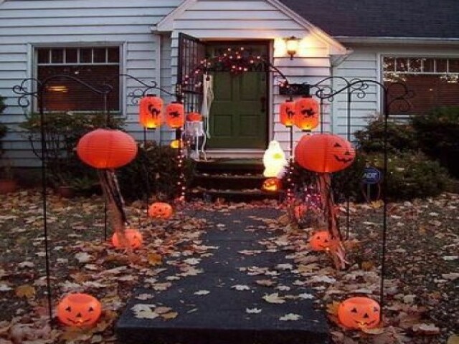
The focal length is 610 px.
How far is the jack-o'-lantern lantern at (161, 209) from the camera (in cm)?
771.9
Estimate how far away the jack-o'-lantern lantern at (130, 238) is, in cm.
584.8
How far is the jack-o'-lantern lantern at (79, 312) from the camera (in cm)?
393.6
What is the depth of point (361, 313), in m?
3.867
